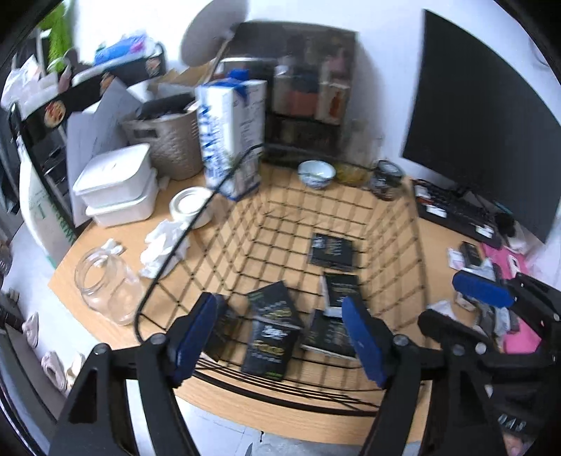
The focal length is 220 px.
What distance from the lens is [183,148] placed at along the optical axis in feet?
1.137

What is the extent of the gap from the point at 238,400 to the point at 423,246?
0.388m

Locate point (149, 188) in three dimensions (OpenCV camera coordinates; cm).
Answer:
(-22.0, -8.6, 31.6)

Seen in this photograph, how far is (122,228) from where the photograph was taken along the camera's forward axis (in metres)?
0.316

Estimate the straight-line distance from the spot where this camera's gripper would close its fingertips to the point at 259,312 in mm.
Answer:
108

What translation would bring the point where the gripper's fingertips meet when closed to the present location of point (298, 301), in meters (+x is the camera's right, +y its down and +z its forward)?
(0.026, 0.045, 0.134)

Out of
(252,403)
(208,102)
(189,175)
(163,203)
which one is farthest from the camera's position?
(189,175)

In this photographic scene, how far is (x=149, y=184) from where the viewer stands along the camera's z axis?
1.037 feet

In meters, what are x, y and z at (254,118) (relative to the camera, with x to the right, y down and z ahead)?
(-0.036, -0.182, 0.291)

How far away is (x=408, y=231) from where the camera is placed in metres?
0.360

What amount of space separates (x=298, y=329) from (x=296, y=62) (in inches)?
16.20

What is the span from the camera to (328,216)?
1.195 feet

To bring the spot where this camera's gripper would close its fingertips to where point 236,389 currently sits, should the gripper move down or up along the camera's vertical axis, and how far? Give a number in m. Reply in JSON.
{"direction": "down", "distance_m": 0.051}

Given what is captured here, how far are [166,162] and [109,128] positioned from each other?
0.160 metres

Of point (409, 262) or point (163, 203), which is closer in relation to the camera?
point (409, 262)

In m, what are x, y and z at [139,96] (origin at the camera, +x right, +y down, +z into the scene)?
(-0.328, -0.336, 0.350)

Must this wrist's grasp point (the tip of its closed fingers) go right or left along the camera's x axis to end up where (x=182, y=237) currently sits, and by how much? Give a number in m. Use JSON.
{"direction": "left", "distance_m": 0.080}

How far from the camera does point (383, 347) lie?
0.069 meters

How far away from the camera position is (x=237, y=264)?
0.294 m

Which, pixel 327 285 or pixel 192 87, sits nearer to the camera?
pixel 327 285

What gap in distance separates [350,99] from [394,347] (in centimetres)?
52.9

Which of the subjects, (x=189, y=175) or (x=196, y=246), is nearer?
(x=196, y=246)

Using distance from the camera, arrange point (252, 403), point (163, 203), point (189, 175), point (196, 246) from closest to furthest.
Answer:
point (252, 403), point (196, 246), point (163, 203), point (189, 175)

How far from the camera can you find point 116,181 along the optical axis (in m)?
0.250

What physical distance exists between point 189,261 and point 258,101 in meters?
0.257

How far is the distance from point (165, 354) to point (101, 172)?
34.9 cm

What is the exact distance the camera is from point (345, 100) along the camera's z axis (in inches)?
12.36
